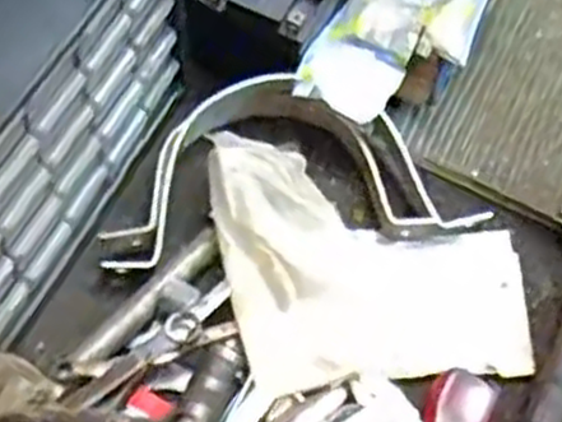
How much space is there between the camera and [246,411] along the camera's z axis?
64.1 centimetres

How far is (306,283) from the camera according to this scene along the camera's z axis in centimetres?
68.6

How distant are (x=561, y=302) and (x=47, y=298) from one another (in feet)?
1.28

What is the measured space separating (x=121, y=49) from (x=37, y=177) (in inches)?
4.33

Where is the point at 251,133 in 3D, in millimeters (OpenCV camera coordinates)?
(-24, -64, 772)

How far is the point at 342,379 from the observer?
655 mm

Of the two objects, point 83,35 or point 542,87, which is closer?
point 83,35

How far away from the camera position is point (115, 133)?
2.312 feet

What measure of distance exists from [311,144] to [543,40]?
0.25 m

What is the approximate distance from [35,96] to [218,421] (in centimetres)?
24.6

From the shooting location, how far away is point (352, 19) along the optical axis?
76.2 centimetres

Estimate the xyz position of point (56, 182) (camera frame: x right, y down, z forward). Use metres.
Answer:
(-0.157, -0.020, 0.654)

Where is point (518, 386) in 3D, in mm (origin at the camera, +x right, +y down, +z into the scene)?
(174, 129, 686)

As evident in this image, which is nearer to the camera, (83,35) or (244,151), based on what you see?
(83,35)

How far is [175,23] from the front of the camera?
736mm

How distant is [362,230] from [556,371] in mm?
181

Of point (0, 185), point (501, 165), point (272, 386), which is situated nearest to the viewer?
point (0, 185)

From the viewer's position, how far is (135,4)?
644mm

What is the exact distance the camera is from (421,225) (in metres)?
0.73

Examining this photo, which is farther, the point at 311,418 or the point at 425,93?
the point at 425,93

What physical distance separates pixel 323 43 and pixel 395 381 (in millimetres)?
270

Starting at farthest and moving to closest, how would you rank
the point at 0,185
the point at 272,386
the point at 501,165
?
1. the point at 501,165
2. the point at 272,386
3. the point at 0,185

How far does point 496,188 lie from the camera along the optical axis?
774mm
